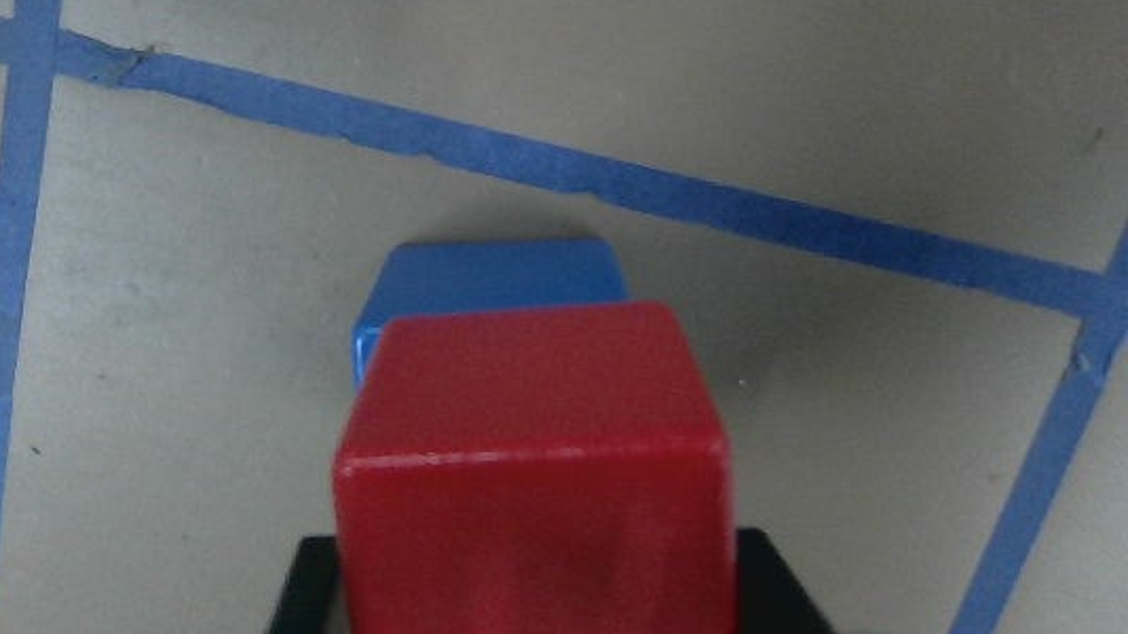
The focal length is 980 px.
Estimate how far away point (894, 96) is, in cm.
20.1
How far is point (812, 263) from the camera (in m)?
0.211
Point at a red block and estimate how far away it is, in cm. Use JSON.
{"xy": [533, 512], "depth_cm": 11.8}
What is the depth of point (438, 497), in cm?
11.8
